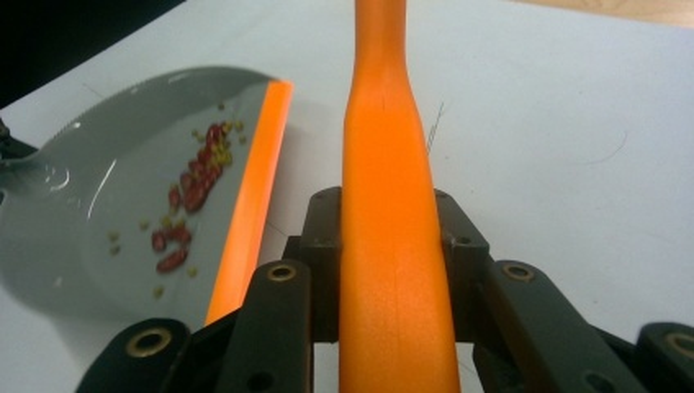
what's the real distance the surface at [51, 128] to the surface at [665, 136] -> about 48.9 cm
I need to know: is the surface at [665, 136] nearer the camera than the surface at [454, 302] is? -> no
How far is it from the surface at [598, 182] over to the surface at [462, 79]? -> about 12.3 cm
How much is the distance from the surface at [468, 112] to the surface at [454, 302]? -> about 20.2 cm
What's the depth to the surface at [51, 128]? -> about 33.8 cm
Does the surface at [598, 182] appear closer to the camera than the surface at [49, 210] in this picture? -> yes
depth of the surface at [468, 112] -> about 25.1 cm
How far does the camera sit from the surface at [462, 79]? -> about 27.4 cm
